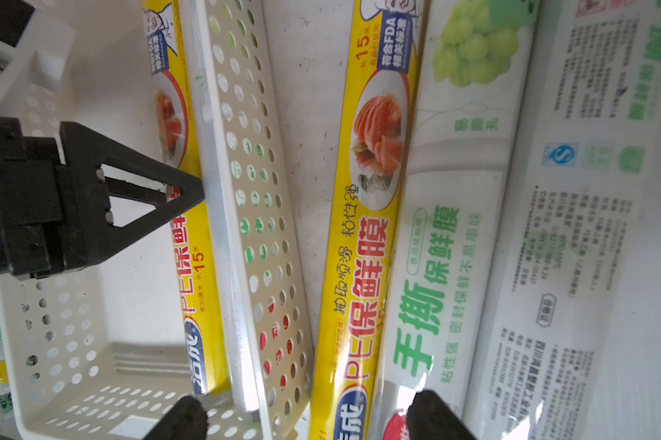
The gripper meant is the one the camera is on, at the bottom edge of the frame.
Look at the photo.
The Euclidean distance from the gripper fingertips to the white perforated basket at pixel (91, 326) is 12.0in.
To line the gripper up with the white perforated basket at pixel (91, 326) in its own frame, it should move 8.3in left and 4.9in down.
